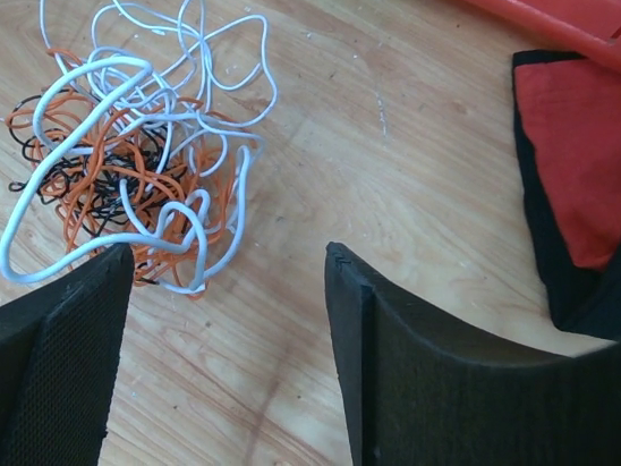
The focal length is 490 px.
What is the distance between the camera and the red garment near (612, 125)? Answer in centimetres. I'd estimate 24.7 cm.
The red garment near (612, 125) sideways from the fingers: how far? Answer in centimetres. 19.1 cm to the right, roughly.
